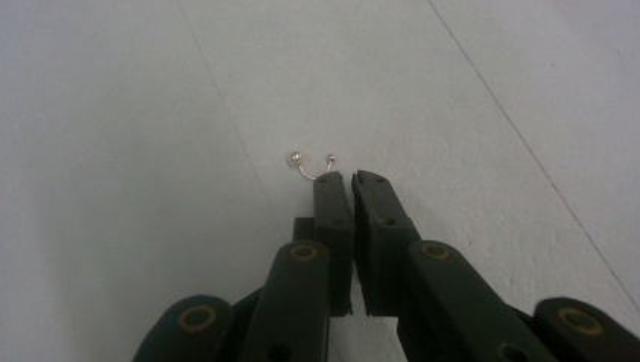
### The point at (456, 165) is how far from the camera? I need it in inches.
4.7 in, roughly.

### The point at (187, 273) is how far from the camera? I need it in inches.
4.3 in, roughly.

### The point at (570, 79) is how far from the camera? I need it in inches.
5.0 in, roughly.

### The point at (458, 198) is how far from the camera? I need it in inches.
4.5 in, roughly.

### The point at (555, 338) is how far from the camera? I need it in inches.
2.1 in, roughly.

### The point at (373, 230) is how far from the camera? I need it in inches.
2.9 in, roughly.

